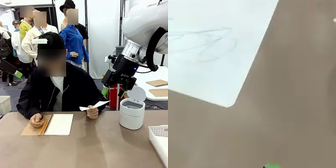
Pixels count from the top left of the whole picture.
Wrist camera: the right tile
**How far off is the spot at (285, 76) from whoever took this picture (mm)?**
It's about 405 millimetres away.

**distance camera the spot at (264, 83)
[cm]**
Approximately 41 centimetres.

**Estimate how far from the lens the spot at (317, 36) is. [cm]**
39 centimetres, roughly.

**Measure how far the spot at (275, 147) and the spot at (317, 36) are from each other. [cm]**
Around 16 centimetres, point to point.

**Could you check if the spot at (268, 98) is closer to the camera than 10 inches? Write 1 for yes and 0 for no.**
0

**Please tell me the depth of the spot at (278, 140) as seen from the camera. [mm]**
I'd say 421 millimetres.

